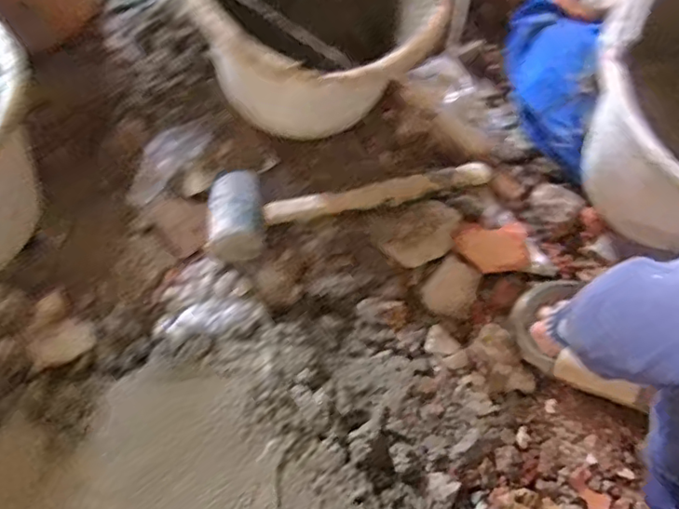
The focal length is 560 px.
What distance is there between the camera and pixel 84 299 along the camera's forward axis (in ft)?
2.045

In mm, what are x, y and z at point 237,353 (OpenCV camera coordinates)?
(-99, 96, 553)

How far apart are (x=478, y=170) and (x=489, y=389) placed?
9.36 inches

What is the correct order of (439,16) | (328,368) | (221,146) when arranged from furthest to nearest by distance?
(221,146), (328,368), (439,16)

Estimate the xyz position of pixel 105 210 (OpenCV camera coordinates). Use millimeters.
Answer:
(-269, -50, 653)

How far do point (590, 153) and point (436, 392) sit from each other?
0.312 meters

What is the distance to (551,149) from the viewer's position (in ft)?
2.158

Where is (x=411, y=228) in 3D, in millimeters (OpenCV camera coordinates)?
(78, -28, 609)

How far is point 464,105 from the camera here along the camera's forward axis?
2.303 ft

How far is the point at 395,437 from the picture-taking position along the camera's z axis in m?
0.572

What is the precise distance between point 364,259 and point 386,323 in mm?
76

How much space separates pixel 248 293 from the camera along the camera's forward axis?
2.047 feet

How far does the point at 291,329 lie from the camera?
0.571 meters

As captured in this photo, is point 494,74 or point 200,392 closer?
point 200,392

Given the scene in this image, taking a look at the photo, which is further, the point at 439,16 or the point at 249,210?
the point at 249,210

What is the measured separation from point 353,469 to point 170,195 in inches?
14.27

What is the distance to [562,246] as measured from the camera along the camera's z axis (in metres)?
0.643

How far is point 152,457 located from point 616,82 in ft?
1.770

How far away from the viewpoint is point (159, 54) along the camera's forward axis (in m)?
0.682

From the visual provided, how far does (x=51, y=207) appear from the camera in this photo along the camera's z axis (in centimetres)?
63.3

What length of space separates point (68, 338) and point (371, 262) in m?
0.332

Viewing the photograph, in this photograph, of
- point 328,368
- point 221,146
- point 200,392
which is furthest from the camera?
point 221,146
